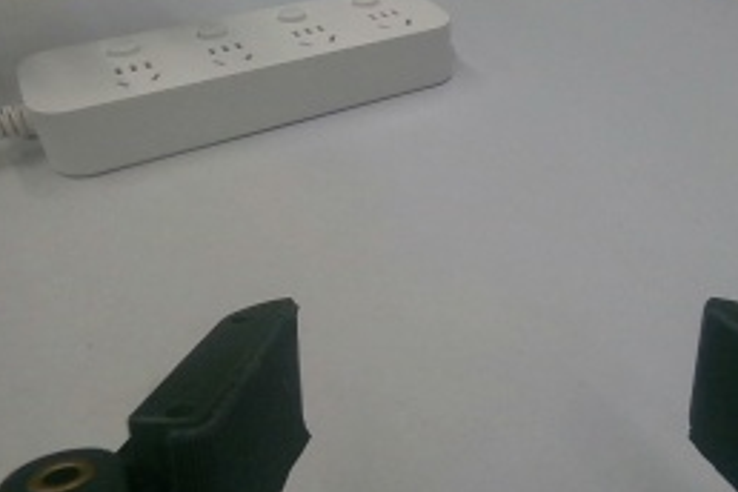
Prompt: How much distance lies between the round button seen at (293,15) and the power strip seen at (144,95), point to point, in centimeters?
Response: 9.8 cm

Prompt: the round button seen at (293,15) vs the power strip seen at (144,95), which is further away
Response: The round button

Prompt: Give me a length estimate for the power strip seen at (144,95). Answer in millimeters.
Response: 195 mm

